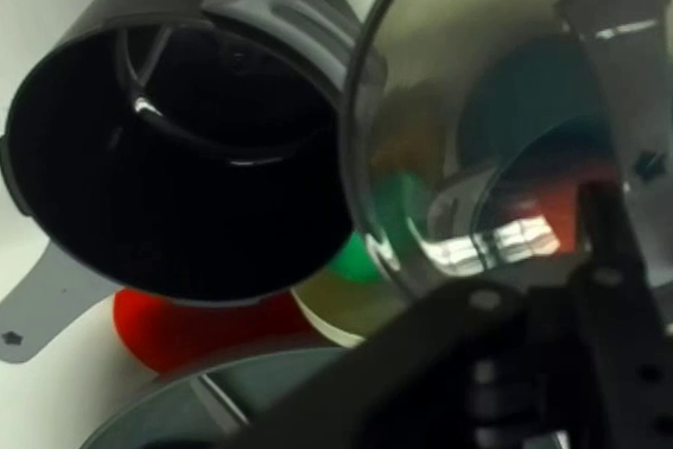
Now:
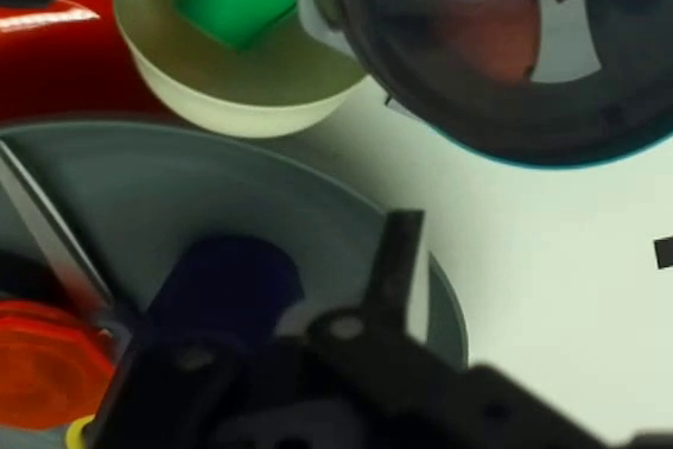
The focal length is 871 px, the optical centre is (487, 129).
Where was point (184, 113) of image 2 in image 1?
[334, 338]
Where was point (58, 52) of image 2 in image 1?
hidden
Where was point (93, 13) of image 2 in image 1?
hidden
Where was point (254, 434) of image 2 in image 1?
on the gripper
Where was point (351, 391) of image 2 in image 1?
on the gripper
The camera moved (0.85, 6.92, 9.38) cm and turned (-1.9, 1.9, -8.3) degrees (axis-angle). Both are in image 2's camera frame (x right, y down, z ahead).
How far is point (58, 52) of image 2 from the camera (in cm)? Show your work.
In image 1: hidden, so can't triangulate
Depth by eye ≈ 29.8 cm
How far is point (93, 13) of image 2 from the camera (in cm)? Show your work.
In image 1: hidden, so can't triangulate
Depth by eye ≈ 29.1 cm
